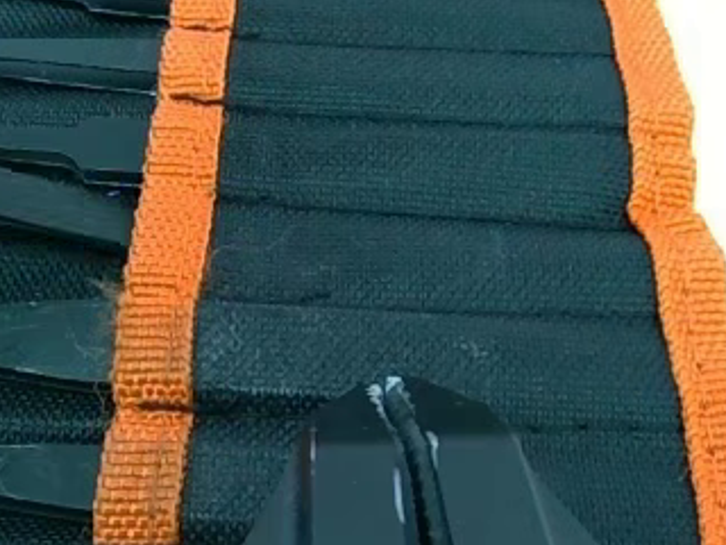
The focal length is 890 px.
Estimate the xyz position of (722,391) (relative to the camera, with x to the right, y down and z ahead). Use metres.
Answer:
(0.043, 0.015, 0.109)

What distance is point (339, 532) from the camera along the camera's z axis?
0.07 meters

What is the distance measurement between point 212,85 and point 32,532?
0.07 metres

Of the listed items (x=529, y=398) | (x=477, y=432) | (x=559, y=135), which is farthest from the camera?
(x=559, y=135)

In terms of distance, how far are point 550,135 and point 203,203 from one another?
0.05 metres

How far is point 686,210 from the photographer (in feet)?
0.41

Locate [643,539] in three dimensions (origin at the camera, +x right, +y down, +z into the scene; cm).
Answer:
(3.1, 3.0, 9.8)

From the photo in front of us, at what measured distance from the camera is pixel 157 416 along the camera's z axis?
0.329ft

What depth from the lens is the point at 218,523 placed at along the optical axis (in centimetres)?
9.4

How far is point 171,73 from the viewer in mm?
128

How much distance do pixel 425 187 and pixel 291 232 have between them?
0.79 inches

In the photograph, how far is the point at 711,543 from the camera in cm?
9.8

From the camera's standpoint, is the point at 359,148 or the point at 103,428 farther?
the point at 359,148

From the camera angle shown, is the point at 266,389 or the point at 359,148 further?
the point at 359,148

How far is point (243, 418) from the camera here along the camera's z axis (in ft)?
0.33

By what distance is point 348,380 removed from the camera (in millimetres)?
103

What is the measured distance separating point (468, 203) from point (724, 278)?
0.04 meters

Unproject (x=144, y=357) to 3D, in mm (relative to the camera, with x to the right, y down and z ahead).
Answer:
(-26, 10, 103)

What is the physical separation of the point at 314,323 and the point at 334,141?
31 millimetres

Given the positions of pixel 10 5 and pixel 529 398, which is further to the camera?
pixel 10 5

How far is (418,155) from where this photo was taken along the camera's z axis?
127mm

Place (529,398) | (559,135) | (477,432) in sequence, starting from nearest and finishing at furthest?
(477,432) < (529,398) < (559,135)
